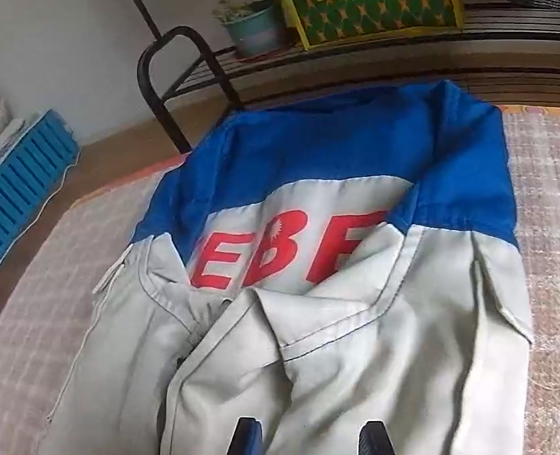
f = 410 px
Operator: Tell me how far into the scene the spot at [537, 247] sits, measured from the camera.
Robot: Estimated at 21.4 centimeters.
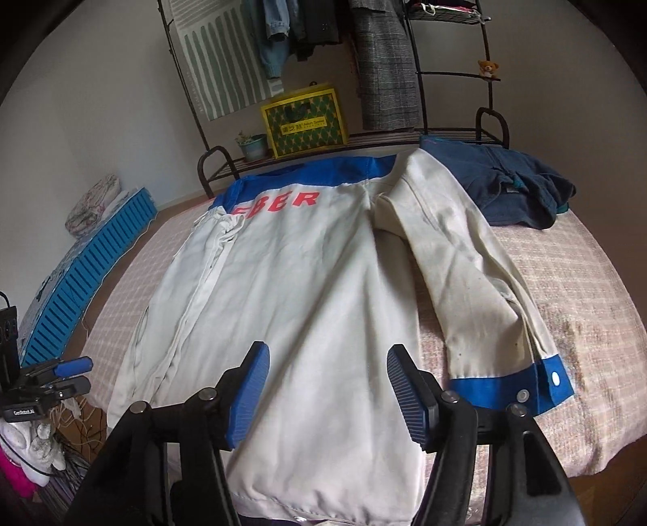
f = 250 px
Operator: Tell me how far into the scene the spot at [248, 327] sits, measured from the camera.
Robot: Estimated at 30.0 centimeters.
